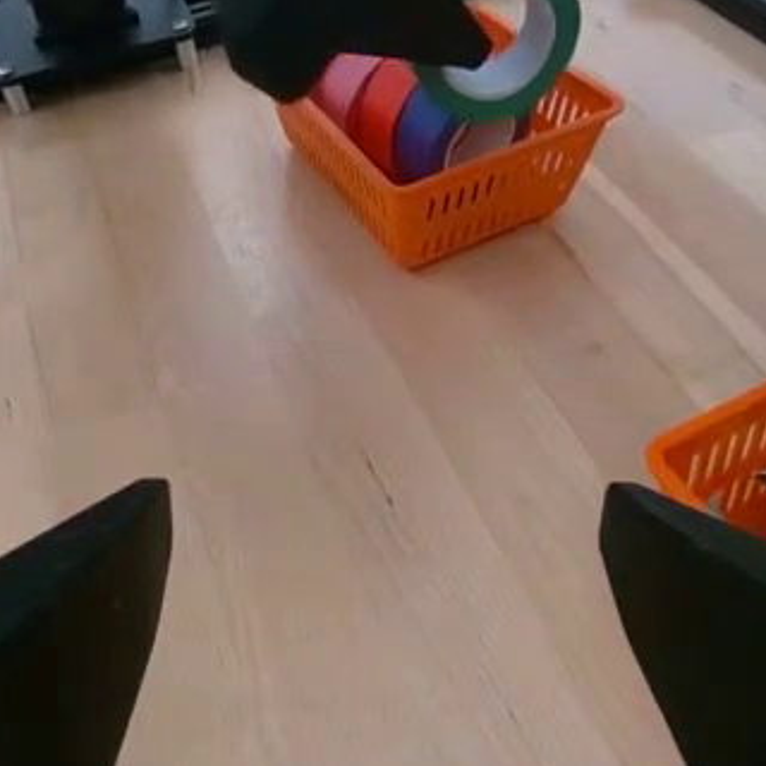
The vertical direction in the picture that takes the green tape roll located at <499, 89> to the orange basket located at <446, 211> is down.
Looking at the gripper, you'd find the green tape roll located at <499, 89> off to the right in this shot.
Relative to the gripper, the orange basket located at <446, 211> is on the right.
